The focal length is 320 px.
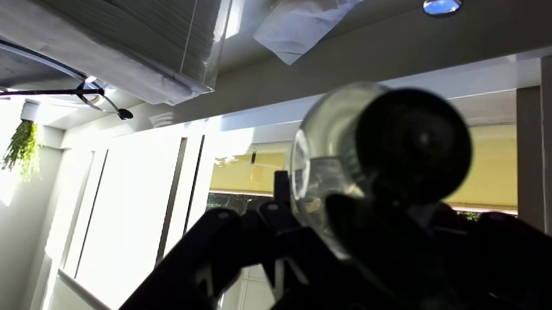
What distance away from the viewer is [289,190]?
14.0 cm

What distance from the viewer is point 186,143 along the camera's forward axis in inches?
41.62

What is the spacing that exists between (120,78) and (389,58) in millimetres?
346

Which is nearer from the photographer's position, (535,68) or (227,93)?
(535,68)

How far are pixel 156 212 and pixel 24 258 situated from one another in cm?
114.7

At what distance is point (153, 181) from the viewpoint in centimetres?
123.2

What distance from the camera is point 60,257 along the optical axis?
1.66 metres

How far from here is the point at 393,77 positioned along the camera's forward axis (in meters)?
0.43

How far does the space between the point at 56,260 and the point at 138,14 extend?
181.4cm

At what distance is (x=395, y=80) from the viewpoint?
434 mm

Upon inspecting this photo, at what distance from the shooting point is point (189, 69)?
370 mm

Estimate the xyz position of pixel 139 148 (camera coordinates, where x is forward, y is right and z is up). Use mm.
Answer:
(1394, -610, 33)

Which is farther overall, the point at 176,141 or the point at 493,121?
the point at 176,141

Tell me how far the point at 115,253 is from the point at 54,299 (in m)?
0.59

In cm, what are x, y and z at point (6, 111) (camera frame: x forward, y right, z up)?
(135.7, -116.5, 19.3)

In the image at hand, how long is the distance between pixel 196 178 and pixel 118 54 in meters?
0.80

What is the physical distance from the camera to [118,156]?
157.5 centimetres

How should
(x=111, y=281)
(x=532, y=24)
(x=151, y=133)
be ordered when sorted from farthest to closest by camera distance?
(x=111, y=281)
(x=151, y=133)
(x=532, y=24)

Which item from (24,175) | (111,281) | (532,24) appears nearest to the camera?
(532,24)

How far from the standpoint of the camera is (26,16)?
26.0 centimetres

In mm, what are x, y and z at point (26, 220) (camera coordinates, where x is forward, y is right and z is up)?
(1720, -1366, -351)

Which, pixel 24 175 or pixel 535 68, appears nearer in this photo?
pixel 535 68

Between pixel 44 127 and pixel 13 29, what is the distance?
1.83 m
